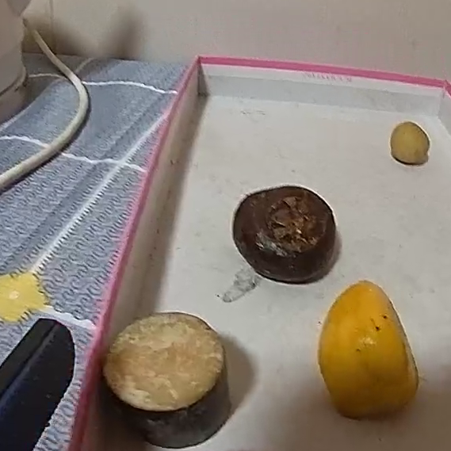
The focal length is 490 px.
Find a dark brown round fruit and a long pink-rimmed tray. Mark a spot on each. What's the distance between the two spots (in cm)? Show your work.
Dark brown round fruit: pixel (282, 227), depth ≈ 19.2 cm
Long pink-rimmed tray: pixel (445, 235), depth ≈ 23.3 cm
Offset across the image ≈ 8.3 cm
Depth offset = 23.3 − 19.2 = 4.1 cm
Total distance = √(offset across the image² + depth offset²) = √(8.3² + 4.1²) = 9.3 cm
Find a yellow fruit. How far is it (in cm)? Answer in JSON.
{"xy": [365, 356], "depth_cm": 13.9}
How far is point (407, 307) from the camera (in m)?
0.190
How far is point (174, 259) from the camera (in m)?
0.201
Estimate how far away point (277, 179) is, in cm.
26.1
